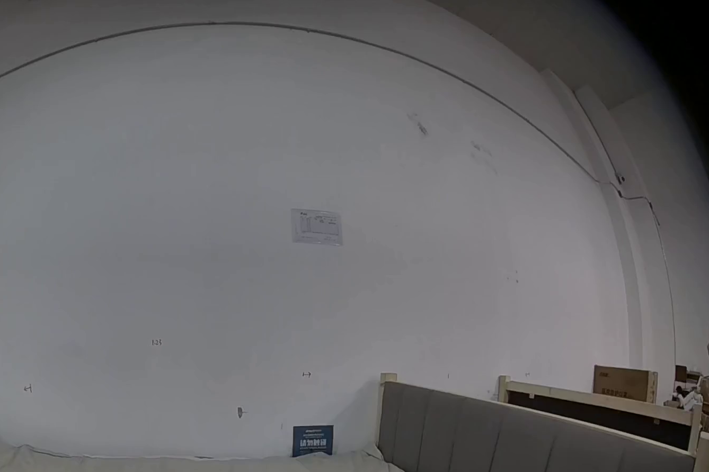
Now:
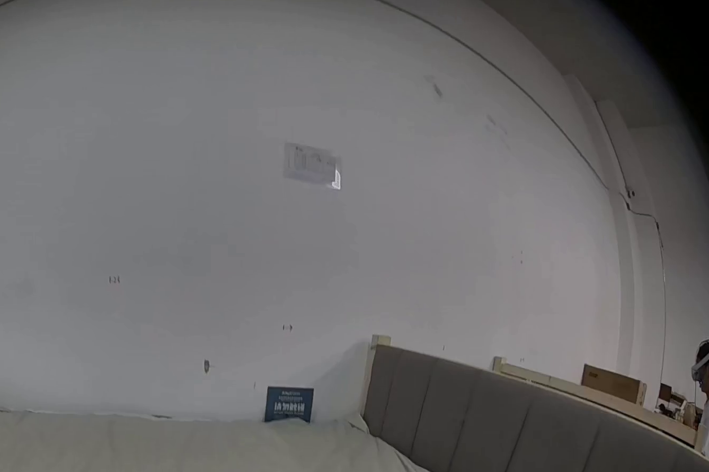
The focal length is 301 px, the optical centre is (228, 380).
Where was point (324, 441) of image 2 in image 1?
[343, 469]
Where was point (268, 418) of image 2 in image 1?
[295, 454]
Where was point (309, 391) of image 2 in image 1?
[330, 428]
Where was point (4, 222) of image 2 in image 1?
[52, 291]
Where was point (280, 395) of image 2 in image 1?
[304, 433]
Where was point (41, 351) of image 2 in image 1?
[94, 404]
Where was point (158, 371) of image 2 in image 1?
[198, 419]
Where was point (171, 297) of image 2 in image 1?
[206, 355]
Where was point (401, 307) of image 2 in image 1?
[405, 344]
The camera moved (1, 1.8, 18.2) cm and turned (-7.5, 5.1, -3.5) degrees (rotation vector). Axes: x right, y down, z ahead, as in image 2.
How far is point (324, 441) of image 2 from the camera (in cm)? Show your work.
Match in image 1: (343, 469)
Lens distortion: too large to triangulate
Estimated depth ≈ 86.3 cm
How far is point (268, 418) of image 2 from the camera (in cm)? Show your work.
Match in image 1: (295, 454)
Lens distortion: small
Corrected for the turn = (295, 454) rotated by (7.5, -5.1, 3.5) degrees = (263, 415)
Shift in x = 263 - 268 = -5 px, too small to triangulate
Estimated depth ≈ 110.1 cm
